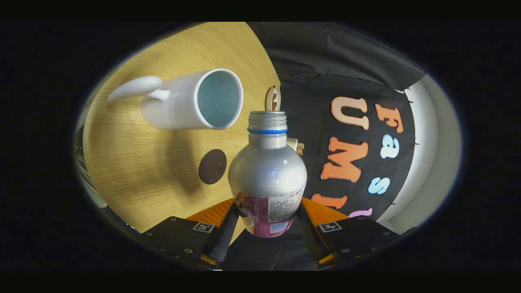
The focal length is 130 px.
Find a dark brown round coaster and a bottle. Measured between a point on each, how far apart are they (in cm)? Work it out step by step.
Dark brown round coaster: at (212, 166), depth ≈ 29.9 cm
Bottle: at (266, 172), depth ≈ 9.1 cm
Offset in the image plane ≈ 13.1 cm
Depth offset = 29.9 - 9.1 = 20.8 cm
Distance = √(offset in the image plane² + depth offset²) = √(13.1² + 20.8²) = 24.6 cm
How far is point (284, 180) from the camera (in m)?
0.09
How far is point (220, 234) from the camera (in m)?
0.07
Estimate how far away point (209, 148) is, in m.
0.28
